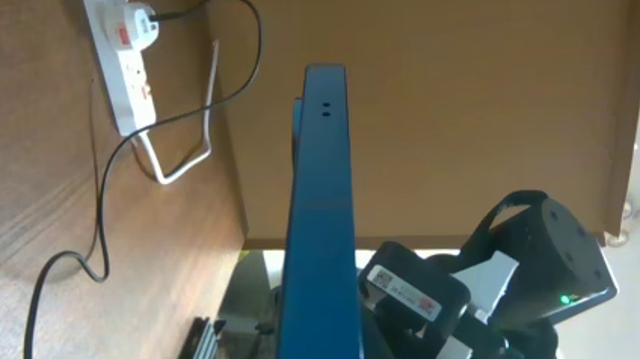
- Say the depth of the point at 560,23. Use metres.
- That's 0.828 metres.
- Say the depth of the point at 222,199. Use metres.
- That's 0.947 metres.
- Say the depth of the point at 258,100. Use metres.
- That's 0.976 metres.
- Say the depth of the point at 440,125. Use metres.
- That's 0.943 metres.
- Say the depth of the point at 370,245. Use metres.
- That's 1.090 metres.
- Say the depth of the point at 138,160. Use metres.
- That's 0.629 metres.
